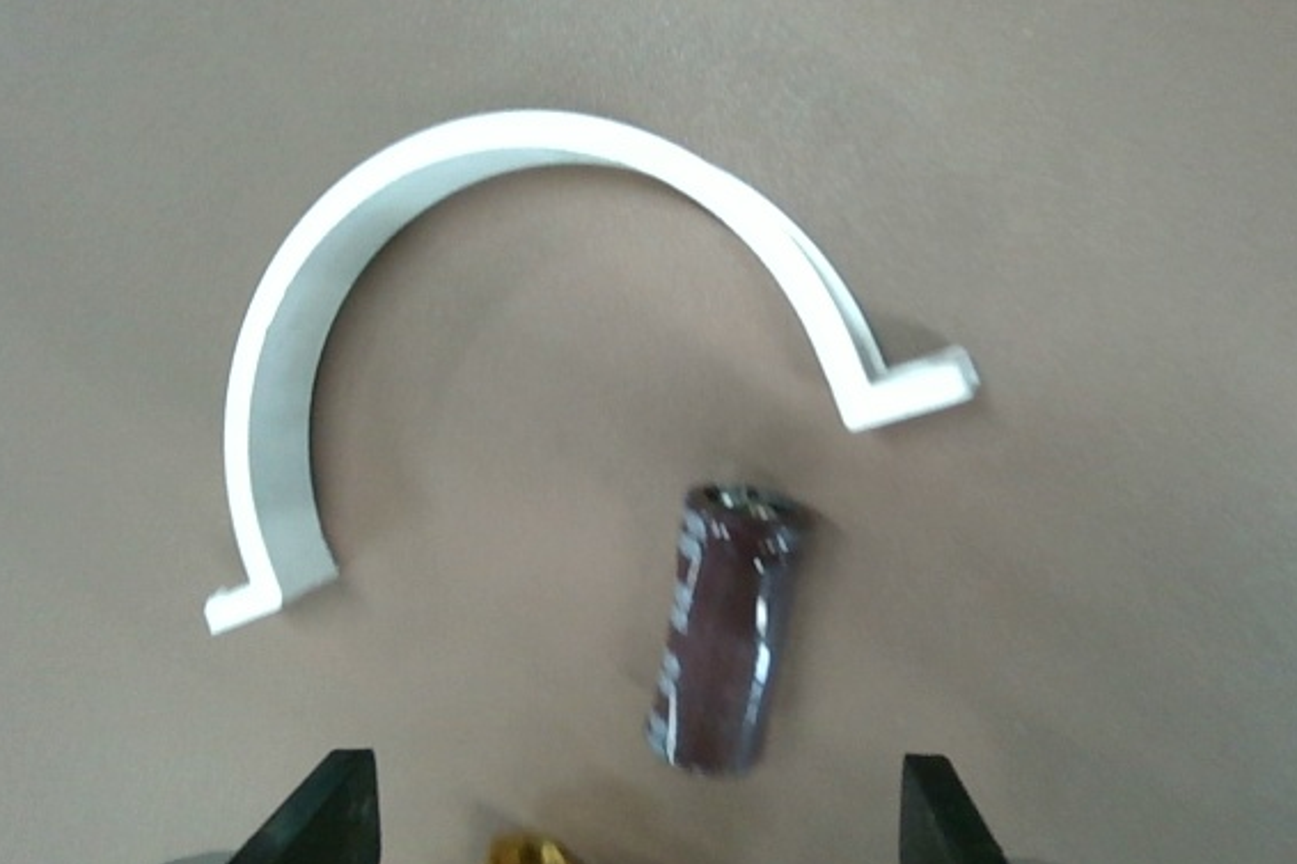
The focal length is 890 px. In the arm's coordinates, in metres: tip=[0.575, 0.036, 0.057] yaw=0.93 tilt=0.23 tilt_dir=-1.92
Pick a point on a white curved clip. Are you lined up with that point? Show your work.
White curved clip: pixel (397, 191)
Where the gripper would land: (685, 717)
Error right in the image ≈ -0.066 m
Error up in the image ≈ 0.119 m
Image right, in the arm's axes = (cos(yaw), sin(yaw)) = (cos(0.93), sin(0.93)) = (0.598, 0.802)
Image up, in the arm's axes = (-sin(yaw), cos(yaw)) = (-0.802, 0.598)
Move = error right × image right + error up × image up = -0.066 × (0.598, 0.802) + 0.119 × (-0.802, 0.598) = (-0.135, 0.018) m
Goal = tip + move = (0.575, 0.036) + (-0.135, 0.018) = (0.440, 0.054) m
Length of the move = √((-0.135)² + 0.018²) = 0.136 m
Lined up (within 0.02 m)? 0.136 ≥ 0.02, so no
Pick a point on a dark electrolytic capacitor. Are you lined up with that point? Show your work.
Dark electrolytic capacitor: pixel (727, 624)
Where the gripper would land: (685, 717)
Error right in the image ≈ 0.011 m
Error up in the image ≈ 0.022 m
Image right, in the arm's axes = (cos(yaw), sin(yaw)) = (cos(0.93), sin(0.93)) = (0.598, 0.802)
Image up, in the arm's axes = (-sin(yaw), cos(yaw)) = (-0.802, 0.598)
Move = error right × image right + error up × image up = 0.011 × (0.598, 0.802) + 0.022 × (-0.802, 0.598) = (-0.011, 0.022) m
Goal = tip + move = (0.575, 0.036) + (-0.011, 0.022) = (0.564, 0.058) m
Length of the move = √((-0.011)² + 0.022²) = 0.025 m
Lined up (within 0.02 m)? 0.025 ≥ 0.02, so no
